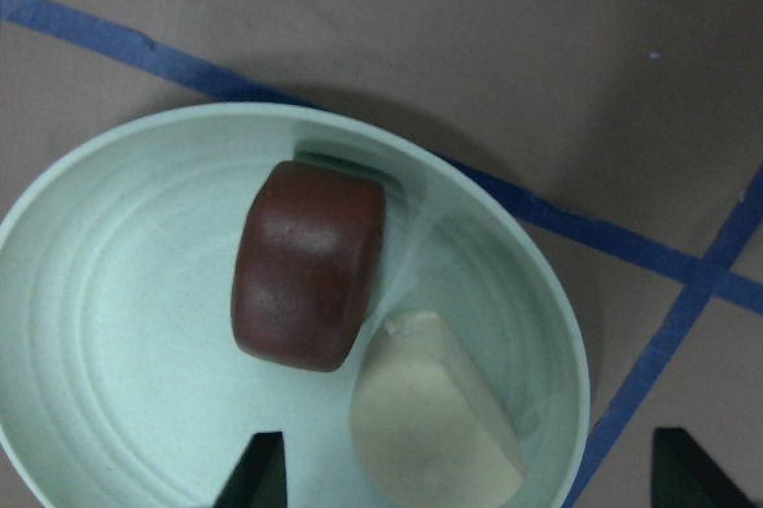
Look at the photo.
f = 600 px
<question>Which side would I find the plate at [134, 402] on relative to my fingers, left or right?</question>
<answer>left</answer>
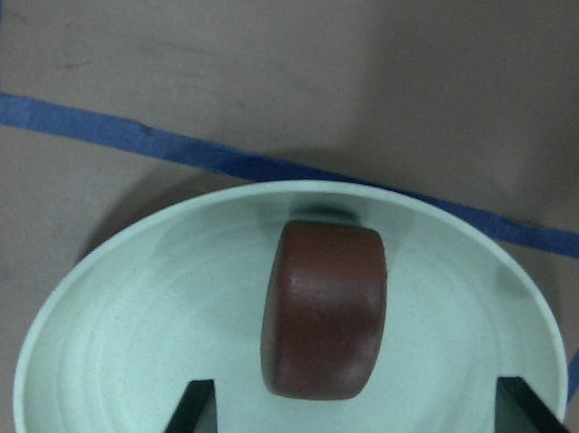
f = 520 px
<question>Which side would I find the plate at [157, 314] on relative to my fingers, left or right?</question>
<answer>left</answer>
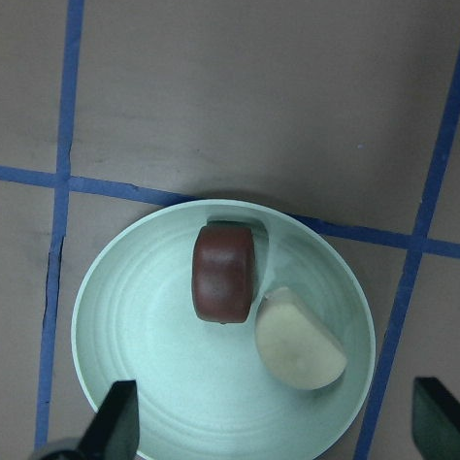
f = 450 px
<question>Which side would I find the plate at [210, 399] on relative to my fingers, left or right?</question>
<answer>left</answer>
